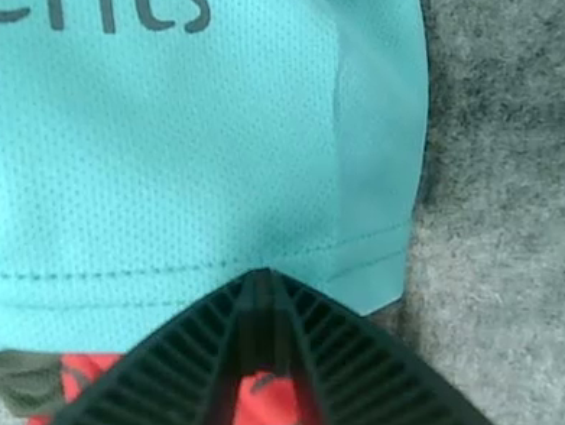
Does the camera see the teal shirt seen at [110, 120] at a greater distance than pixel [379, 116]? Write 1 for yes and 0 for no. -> 0
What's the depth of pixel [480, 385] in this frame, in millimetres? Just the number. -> 190
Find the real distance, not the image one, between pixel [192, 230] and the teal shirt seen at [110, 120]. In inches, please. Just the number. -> 0.9
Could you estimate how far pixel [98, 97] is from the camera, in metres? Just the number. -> 0.111
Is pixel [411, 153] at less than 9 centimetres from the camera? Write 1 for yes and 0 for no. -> 0
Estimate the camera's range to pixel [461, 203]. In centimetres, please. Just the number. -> 18.1
